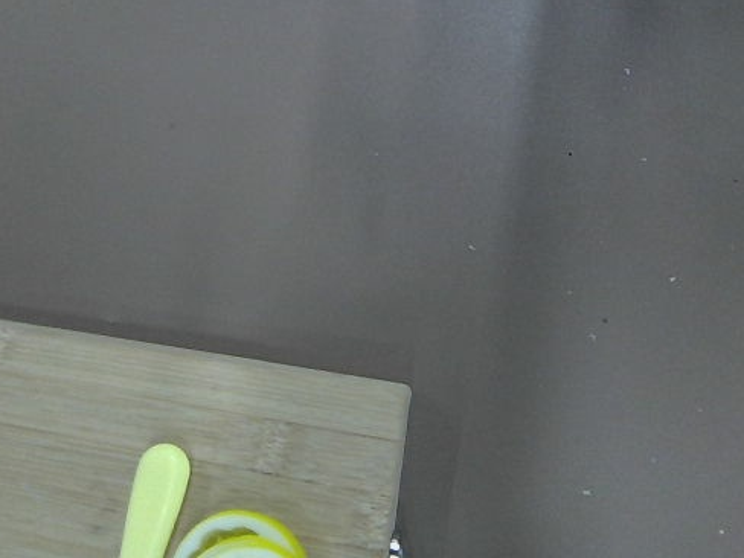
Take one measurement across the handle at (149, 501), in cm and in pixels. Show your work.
Physical size ≈ 2.2 cm
Edge pixels: (129, 496), (178, 508)
Apparent size = sqrt((178 - 129)^2 + (508 - 496)^2) = 50 px
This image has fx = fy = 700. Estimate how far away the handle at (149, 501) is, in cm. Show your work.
Depth = focal length * physical size / apparent size = 700 * 2.2 / 50 = 30.8 cm
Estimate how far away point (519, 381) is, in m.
0.298
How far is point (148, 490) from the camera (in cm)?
29.3
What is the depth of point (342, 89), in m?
0.321
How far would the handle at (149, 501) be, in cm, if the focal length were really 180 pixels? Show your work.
Depth = focal length * physical size / apparent size = 180 * 2.2 / 50 = 7.9 cm
